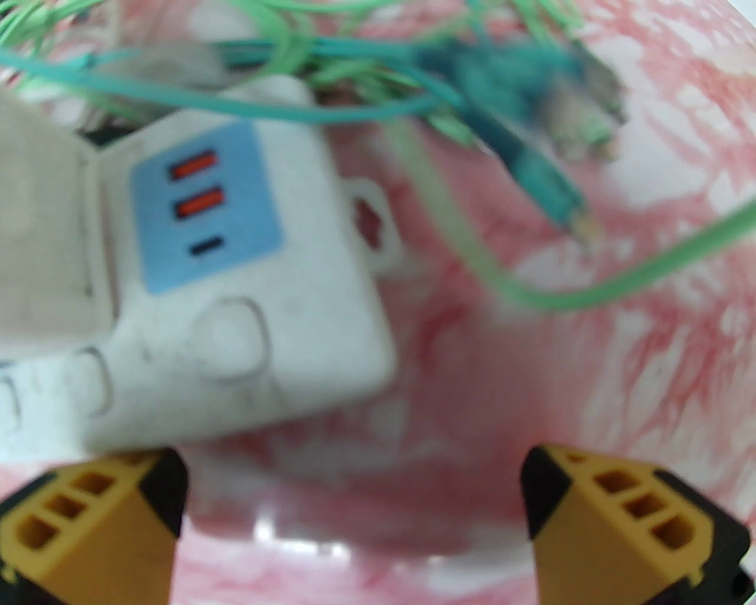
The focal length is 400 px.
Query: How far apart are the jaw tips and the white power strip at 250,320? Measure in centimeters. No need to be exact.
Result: 5
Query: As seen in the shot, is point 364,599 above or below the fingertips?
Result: below
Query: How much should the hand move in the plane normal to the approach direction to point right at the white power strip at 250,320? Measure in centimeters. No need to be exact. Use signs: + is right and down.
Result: (-2, -5)
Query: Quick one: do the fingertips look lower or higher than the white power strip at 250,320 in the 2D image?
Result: lower
